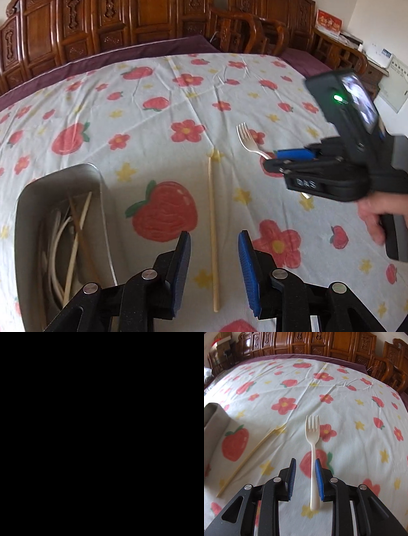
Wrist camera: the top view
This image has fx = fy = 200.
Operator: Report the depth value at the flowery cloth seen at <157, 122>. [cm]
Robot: 32.0
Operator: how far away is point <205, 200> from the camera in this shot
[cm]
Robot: 23.5
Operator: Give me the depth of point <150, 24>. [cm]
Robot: 89.7
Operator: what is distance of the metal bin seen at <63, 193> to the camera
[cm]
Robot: 20.5
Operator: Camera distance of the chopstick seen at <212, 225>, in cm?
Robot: 21.4
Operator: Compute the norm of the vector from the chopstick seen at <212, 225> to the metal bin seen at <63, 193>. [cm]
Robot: 19.2
